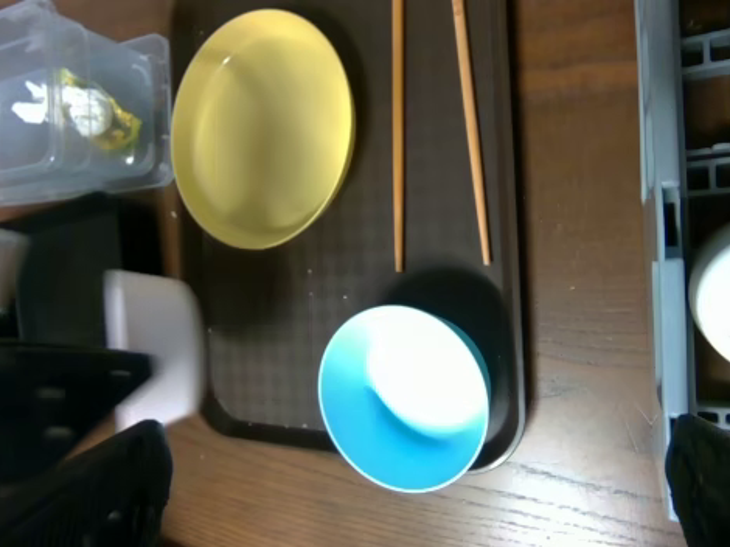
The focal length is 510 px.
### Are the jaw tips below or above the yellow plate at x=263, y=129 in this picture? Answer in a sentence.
In the picture, the jaw tips are below the yellow plate at x=263, y=129.

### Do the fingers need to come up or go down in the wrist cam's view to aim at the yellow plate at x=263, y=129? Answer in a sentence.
In image space, the end effector points at the yellow plate after moving up.

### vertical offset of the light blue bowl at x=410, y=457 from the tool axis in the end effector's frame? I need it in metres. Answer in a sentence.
The gripper's vertical error to the light blue bowl at x=410, y=457, expressed in its own frame, is 0.186 m down.

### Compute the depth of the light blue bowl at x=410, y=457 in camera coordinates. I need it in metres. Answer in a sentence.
The depth of the light blue bowl is 0.347 m.

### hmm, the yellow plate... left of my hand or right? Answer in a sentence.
Measured against the claw, the yellow plate lies left.

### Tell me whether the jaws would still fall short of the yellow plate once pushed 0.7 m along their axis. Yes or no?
no

